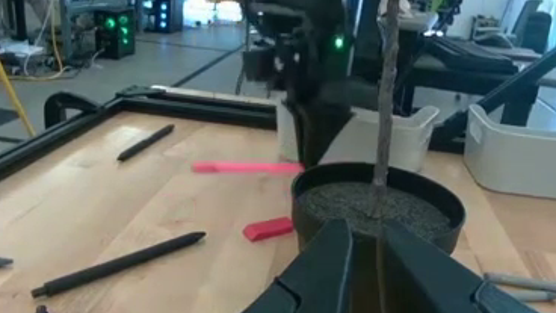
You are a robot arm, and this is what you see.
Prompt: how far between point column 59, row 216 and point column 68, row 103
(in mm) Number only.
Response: 300

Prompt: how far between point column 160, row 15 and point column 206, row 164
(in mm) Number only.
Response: 5096

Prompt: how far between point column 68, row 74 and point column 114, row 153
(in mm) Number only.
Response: 3987

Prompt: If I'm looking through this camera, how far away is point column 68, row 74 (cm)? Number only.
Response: 426.2

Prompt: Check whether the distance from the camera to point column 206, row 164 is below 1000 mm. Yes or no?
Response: Yes

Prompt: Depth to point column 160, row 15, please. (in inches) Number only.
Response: 211.2

